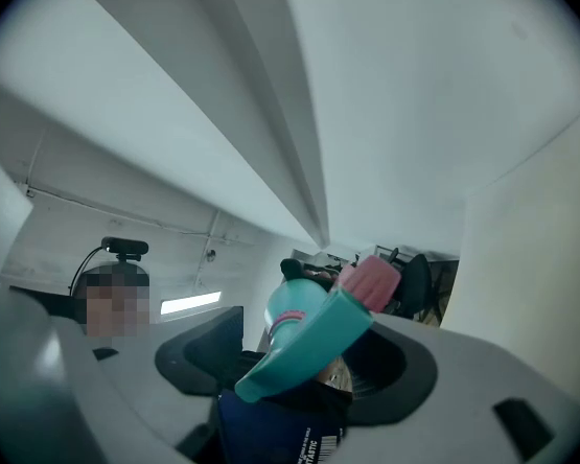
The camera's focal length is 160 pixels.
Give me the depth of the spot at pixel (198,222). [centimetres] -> ~206.7 cm.
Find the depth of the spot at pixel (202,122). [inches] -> ~10.9 in.
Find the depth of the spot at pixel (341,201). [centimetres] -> ~88.8 cm.
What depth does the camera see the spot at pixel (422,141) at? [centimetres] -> ~29.6 cm.
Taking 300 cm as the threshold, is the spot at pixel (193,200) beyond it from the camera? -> No.
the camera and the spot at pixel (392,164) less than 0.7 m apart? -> Yes.
